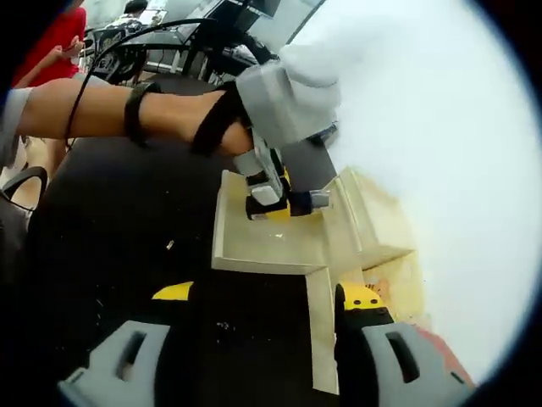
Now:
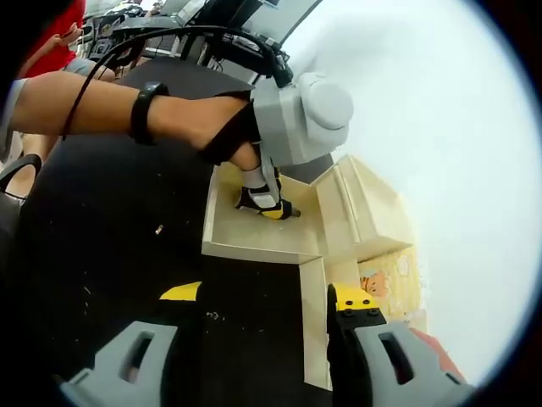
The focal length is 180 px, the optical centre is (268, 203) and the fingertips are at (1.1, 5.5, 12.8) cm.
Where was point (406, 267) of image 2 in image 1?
[409, 273]
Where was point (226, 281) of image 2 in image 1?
[235, 293]
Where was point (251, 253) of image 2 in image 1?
[259, 265]
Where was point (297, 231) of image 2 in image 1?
[302, 243]
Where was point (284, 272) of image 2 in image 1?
[291, 283]
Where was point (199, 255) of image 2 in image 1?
[209, 269]
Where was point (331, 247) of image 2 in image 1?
[335, 256]
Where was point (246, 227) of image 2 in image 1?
[253, 240]
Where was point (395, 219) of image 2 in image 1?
[396, 225]
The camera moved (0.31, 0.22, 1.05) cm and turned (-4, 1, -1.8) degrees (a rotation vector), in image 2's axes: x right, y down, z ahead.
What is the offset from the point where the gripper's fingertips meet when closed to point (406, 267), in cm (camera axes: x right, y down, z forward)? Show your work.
In image 1: (409, 273)
Lens distortion: too large to triangulate
Depth by eye ≈ 22.0 cm
Right of the camera ≈ 22.9 cm
Down from the camera ≈ 10.7 cm
From the fingertips = (right, down, depth) - fingertips = (22.9, 10.7, 22.0) - (1.1, 5.5, 12.8) = (21.8, 5.2, 9.2) cm
Between the fingers? no
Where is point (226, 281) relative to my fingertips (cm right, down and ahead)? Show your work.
In image 1: (235, 293)
Lens distortion: small
Without the rotation = (235, 293) rotated by (4, -1, 1.8) degrees = (230, 277)
Disparity in x = 230 - 226 = 4 px, too small to triangulate
Depth by eye ≈ 20.9 cm
Right of the camera ≈ -5.3 cm
Down from the camera ≈ 9.9 cm
From the fingertips = (right, down, depth) - fingertips = (-5.3, 9.9, 20.9) - (1.1, 5.5, 12.8) = (-6.4, 4.4, 8.1) cm
Between the fingers? no
